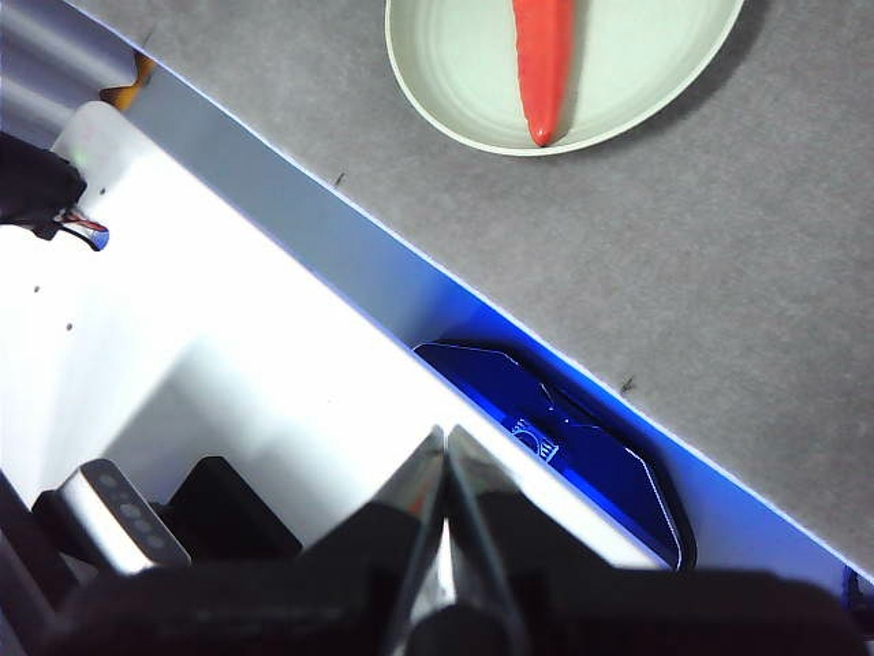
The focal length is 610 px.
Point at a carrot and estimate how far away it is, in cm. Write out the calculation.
Position in the image: (544, 21)
Opposite edges: (519, 73), (567, 73)
Span in the image = 567 - 519 = 48 px
True span ≈ 2.6 cm
Distance from the camera = focal length × true span / span in the image = 610 × 2.6 / 48 = 33.0 cm
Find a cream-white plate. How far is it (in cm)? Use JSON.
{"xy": [642, 48], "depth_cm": 33.3}
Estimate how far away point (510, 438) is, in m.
0.335
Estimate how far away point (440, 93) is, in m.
0.366
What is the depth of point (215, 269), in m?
0.417
